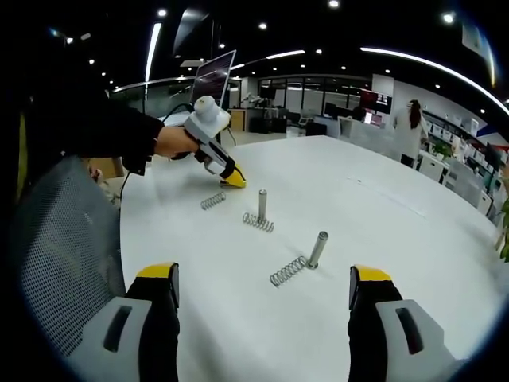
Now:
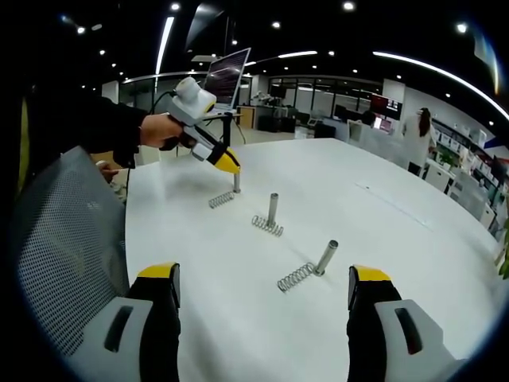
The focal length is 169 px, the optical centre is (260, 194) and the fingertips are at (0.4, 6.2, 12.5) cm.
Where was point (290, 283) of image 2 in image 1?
[282, 277]
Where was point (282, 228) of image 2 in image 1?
[273, 224]
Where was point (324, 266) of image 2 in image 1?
[316, 258]
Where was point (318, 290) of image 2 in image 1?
[312, 283]
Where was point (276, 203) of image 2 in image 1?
[265, 199]
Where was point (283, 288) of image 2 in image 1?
[276, 283]
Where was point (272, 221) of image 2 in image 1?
[263, 218]
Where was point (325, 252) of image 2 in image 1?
[316, 244]
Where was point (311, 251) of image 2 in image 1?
[303, 244]
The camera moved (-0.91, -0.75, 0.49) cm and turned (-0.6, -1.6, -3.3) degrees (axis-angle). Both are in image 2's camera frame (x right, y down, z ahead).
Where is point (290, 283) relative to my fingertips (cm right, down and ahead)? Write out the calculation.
Same point in image 1: (282, 277)
Lens distortion: too large to triangulate
Depth ≈ 18.6 cm
Right of the camera ≈ 3.6 cm
Down from the camera ≈ 11.0 cm
Offset = (right, down, depth) − fingertips = (3.6, 11.0, 18.6) − (0.4, 6.2, 12.5) = (3.2, 4.8, 6.1) cm
Would closing now pinch that exact spot? no
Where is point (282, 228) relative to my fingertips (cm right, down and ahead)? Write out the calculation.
Same point in image 1: (273, 224)
Lens distortion: small
Without the rotation = (273, 224) rotated by (0.6, 1.6, 3.3) degrees = (276, 223)
Shift in x = 276 − 282 = -6 px, too small to triangulate
Depth ≈ 27.0 cm
Right of the camera ≈ 3.6 cm
Down from the camera ≈ 5.6 cm
Offset = (right, down, depth) − fingertips = (3.6, 5.6, 27.0) − (0.4, 6.2, 12.5) = (3.2, -0.6, 14.5) cm
Would closing now pinch that exact spot? no
